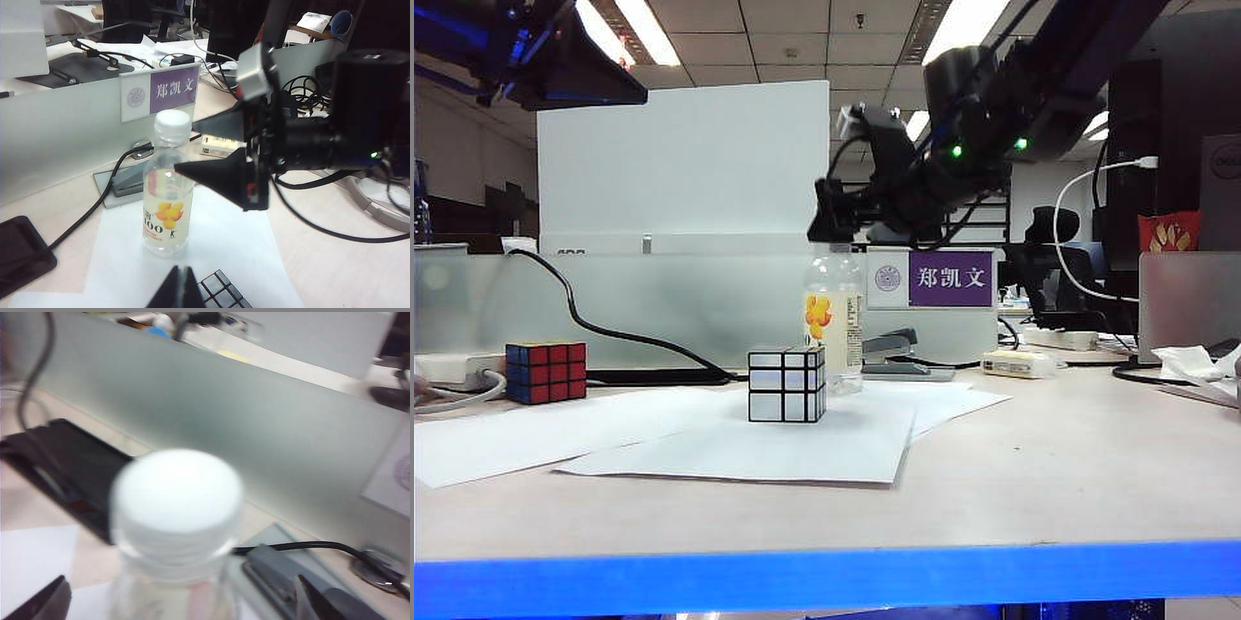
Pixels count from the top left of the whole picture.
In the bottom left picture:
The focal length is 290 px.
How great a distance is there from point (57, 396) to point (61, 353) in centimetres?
10.3

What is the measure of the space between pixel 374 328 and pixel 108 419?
387 mm

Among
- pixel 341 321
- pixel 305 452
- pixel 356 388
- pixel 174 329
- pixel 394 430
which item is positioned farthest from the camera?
pixel 356 388

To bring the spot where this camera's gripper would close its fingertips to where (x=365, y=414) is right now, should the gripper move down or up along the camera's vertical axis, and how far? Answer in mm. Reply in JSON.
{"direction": "up", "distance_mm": 77}

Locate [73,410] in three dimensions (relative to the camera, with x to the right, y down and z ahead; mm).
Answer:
(-236, -96, 512)

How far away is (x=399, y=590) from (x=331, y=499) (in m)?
0.103

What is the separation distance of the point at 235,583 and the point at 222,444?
0.508 feet

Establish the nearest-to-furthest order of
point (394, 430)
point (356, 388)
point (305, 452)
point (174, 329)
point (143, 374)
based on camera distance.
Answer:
1. point (394, 430)
2. point (305, 452)
3. point (143, 374)
4. point (174, 329)
5. point (356, 388)

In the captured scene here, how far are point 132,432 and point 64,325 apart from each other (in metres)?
0.175

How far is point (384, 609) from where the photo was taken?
10.37 inches

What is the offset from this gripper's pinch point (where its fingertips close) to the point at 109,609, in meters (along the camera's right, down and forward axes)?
(-0.075, 0.086, 0.154)

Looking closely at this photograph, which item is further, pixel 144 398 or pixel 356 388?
pixel 356 388

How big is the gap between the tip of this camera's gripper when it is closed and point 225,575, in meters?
0.199

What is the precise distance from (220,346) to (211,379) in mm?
115

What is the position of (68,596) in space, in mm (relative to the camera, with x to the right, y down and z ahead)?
(-41, 39, 87)

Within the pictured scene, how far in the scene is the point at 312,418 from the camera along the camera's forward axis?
0.261 m

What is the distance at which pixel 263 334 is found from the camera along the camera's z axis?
396 millimetres

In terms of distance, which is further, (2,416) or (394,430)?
(2,416)

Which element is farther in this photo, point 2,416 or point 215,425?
point 2,416

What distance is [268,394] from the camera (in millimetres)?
278

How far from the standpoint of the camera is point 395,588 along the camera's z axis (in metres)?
0.276

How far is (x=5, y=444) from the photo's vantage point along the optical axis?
1.329 ft

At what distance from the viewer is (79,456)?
39.8cm

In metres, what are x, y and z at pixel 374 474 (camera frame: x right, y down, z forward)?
(0.141, 0.008, 0.248)

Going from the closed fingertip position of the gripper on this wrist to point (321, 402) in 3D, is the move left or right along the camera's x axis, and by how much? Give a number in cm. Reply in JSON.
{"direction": "right", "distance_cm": 10.5}

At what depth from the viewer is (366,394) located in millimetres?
509

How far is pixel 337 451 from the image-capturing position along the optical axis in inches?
10.25
